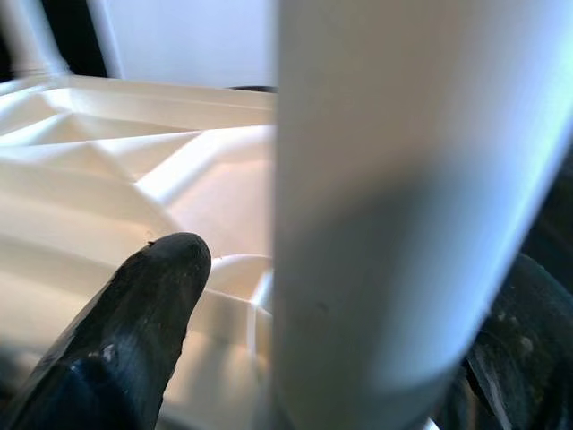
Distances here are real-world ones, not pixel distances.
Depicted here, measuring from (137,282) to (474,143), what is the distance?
62 millimetres

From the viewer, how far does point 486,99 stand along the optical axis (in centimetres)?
4.7

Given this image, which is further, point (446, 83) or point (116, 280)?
point (116, 280)

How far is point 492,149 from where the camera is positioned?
49 millimetres

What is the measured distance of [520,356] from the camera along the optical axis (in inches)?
2.43

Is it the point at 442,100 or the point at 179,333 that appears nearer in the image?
the point at 442,100

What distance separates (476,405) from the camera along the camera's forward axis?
63mm

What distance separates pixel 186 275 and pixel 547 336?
68mm

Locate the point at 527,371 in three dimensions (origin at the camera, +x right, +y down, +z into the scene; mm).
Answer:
(41, 27, 61)

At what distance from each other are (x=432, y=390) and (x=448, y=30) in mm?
56

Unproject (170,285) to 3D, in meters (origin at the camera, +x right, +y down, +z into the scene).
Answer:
(-0.024, 0.015, 0.074)

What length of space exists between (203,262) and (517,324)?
6.7cm

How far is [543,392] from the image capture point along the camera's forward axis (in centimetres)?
5.9

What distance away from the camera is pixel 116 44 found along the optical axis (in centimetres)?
53.5

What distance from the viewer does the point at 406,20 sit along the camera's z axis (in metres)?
0.046

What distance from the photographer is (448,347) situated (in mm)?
60

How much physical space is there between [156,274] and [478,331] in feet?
0.202

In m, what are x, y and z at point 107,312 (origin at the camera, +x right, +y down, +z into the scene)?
(-0.031, 0.018, 0.062)

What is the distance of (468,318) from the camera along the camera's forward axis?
0.059 meters

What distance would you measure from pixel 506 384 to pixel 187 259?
0.067 metres
